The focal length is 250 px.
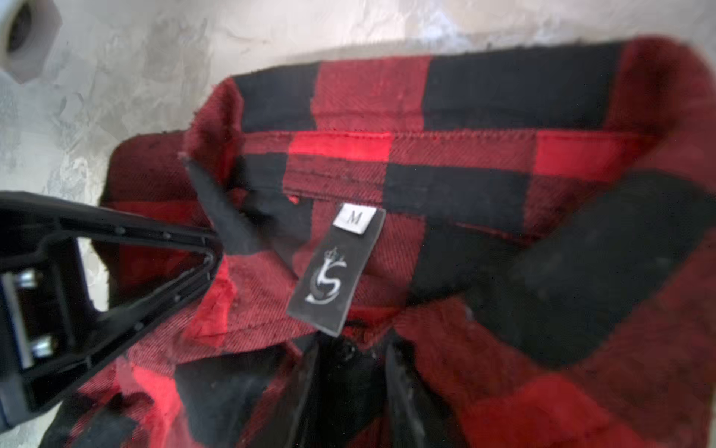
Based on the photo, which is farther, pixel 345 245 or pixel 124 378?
pixel 124 378

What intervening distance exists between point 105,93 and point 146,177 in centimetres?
15.4

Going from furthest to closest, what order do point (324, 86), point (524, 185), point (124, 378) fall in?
1. point (124, 378)
2. point (324, 86)
3. point (524, 185)

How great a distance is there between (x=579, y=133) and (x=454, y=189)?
38 mm

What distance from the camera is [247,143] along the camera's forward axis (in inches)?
4.55

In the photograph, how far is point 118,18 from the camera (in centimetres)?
20.3

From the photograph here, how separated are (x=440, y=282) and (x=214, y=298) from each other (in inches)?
3.74

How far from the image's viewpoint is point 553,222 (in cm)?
7.6

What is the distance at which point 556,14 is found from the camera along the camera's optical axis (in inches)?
3.68

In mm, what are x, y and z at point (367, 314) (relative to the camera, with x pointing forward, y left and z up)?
(92, -5, -32)

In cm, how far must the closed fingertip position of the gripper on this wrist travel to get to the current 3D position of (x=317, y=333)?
1.7

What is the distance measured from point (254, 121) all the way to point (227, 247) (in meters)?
0.05

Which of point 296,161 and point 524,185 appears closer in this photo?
point 524,185

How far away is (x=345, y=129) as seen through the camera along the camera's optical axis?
0.10 m

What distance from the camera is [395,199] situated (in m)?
0.09

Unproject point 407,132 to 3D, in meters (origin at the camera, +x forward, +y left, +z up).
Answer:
(0.091, -0.020, 0.030)

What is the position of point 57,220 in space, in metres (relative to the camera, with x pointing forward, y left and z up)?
(0.077, 0.091, 0.000)

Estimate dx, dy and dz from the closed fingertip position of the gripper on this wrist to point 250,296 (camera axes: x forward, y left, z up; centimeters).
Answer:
(0.9, 4.1, 2.2)

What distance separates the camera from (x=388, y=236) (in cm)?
9.2

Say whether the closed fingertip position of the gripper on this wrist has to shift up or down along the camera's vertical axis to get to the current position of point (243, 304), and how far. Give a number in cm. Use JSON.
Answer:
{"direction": "up", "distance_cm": 1.8}

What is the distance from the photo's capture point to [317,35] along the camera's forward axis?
0.13 metres

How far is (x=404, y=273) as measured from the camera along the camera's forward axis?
91mm

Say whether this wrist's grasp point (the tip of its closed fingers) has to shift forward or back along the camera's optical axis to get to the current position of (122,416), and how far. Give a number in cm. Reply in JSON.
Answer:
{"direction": "forward", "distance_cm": 3.4}

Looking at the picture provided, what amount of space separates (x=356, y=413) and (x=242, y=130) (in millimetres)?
118

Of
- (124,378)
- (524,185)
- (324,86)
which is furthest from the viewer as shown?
(124,378)

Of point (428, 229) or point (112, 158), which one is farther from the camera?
point (112, 158)

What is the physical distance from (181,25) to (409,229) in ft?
0.68
